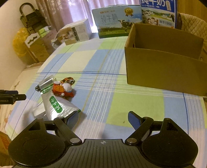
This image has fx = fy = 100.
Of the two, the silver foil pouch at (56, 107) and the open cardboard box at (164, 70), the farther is the silver foil pouch.
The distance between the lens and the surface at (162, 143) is 4.8cm.
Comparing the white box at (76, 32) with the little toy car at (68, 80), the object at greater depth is the white box.
